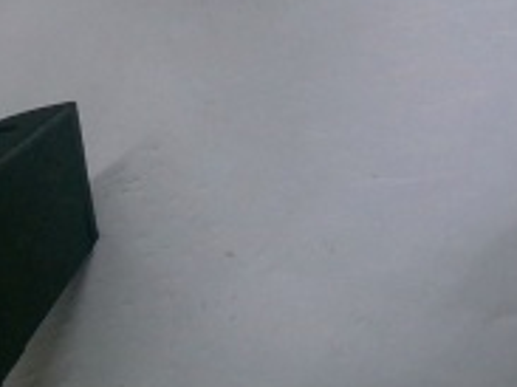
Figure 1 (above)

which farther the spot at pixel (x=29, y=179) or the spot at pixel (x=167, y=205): spot at pixel (x=167, y=205)
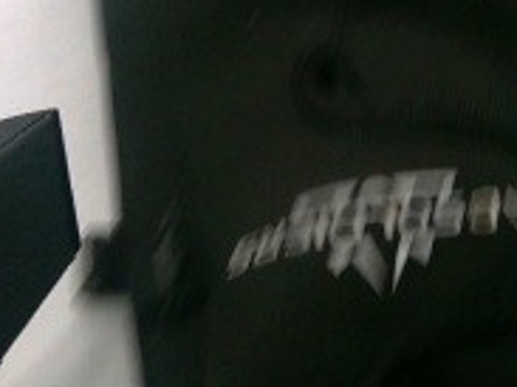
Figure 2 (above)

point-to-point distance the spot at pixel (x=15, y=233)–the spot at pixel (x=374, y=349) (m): 0.048
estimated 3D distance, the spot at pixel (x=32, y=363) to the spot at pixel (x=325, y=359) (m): 0.064
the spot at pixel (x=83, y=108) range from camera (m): 0.139
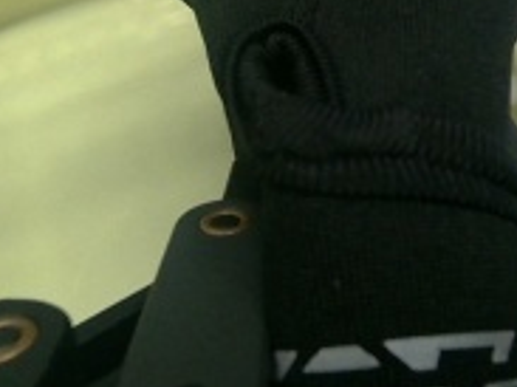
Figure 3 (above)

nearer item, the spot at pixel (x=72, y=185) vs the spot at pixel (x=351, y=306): spot at pixel (x=351, y=306)
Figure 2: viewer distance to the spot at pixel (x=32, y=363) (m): 0.124
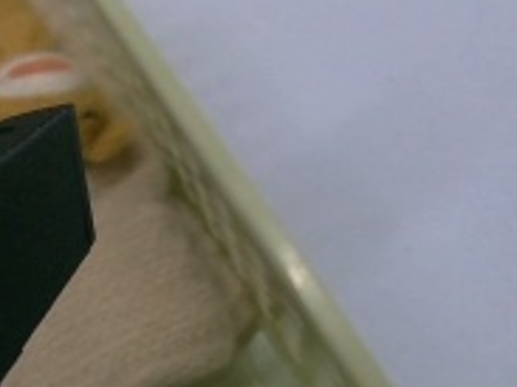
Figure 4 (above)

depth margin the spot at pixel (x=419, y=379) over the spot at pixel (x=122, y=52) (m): 0.029
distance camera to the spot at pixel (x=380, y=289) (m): 0.207
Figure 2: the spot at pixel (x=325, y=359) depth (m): 0.087
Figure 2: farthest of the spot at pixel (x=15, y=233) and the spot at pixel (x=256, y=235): spot at pixel (x=256, y=235)
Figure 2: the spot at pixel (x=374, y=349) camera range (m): 0.086
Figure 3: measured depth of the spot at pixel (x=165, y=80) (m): 0.253
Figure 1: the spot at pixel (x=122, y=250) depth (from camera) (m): 0.100
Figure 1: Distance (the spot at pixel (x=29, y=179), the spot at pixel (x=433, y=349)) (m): 0.060
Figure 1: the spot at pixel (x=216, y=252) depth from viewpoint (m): 0.098
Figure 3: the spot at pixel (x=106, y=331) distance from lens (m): 0.078
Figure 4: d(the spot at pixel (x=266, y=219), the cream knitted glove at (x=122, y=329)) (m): 0.058
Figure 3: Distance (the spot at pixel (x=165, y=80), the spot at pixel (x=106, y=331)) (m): 0.187
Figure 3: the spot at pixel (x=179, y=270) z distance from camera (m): 0.076
